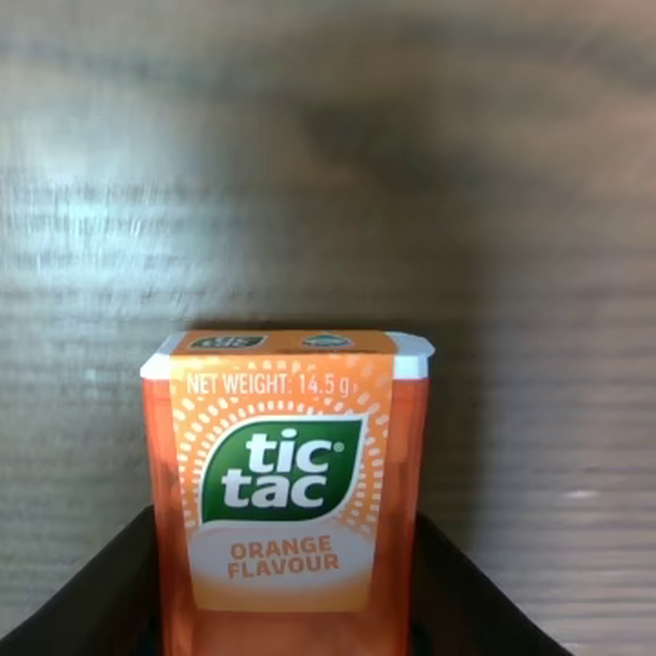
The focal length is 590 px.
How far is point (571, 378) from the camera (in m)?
0.105
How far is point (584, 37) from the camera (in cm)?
9.3
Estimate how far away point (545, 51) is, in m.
0.093
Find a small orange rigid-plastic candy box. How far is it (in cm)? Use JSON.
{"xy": [283, 409], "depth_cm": 7.5}
